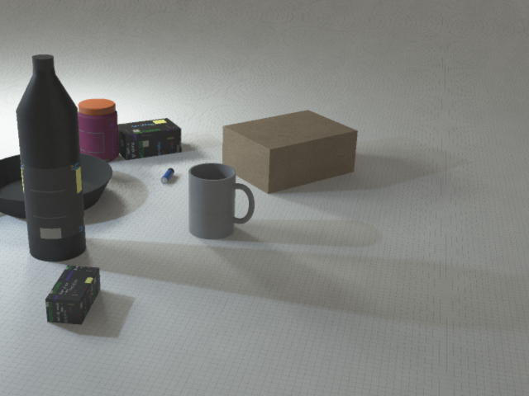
From the spot at (368, 316), how far is the mug near (214, 200), in m? No need to be exact.
0.3
What's the camera's distance to the mug near (214, 200), in m? No need to be exact.
1.2
the depth at the spot at (369, 232), in m? No need to be exact.
1.3
Range to the spot at (69, 266), in m? No need to be exact.
1.1
Say the depth of the box near (149, 139). Report lengths in m. No need to be exact.
1.6
Which is further off, the spot at (368, 316) or the spot at (226, 194)?
spot at (226, 194)
